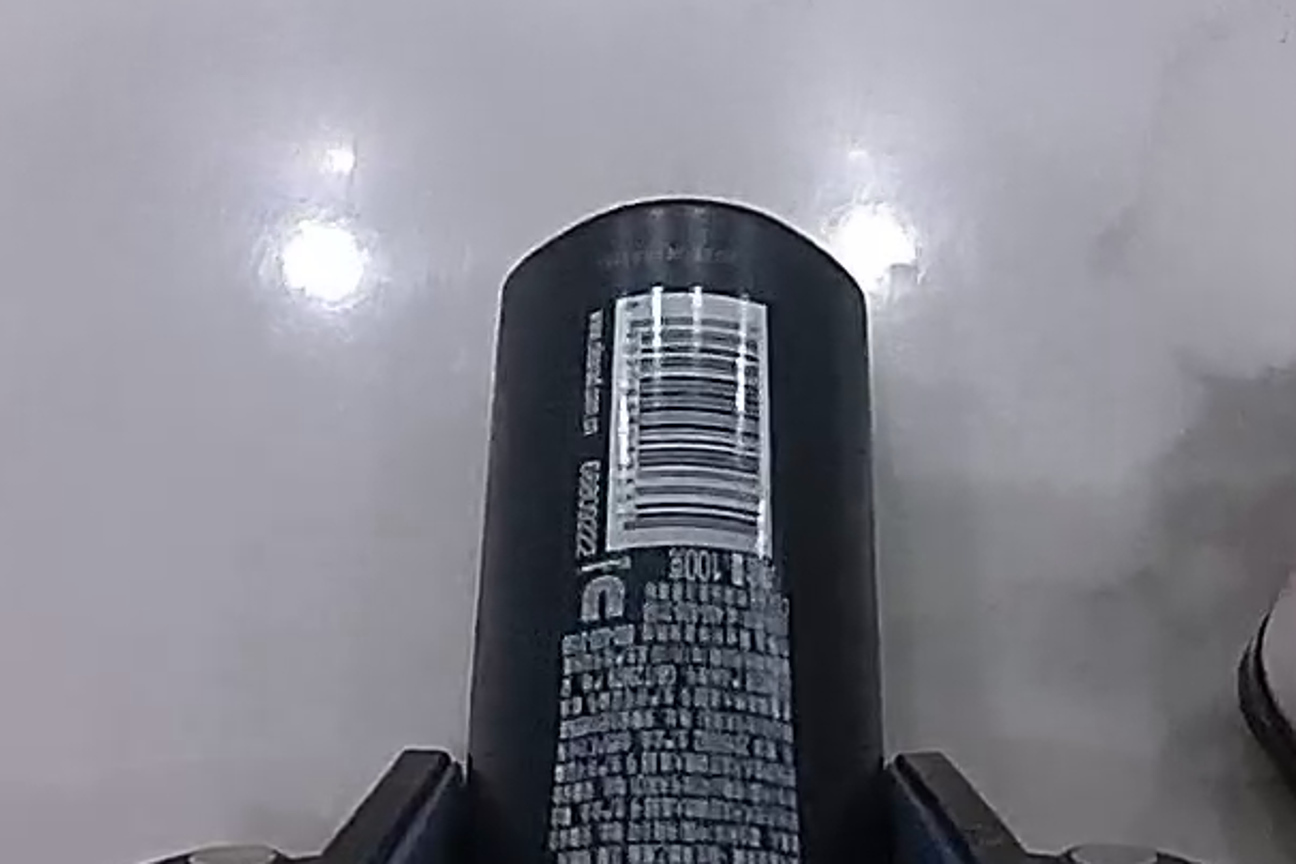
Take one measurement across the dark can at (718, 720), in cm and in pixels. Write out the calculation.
Physical span ≈ 3.6 cm
Endpoints: (471, 720), (877, 720)
Span in pixels = 877 - 471 = 406 px
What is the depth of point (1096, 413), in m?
0.20
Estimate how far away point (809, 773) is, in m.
0.13
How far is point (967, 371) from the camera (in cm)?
20.1
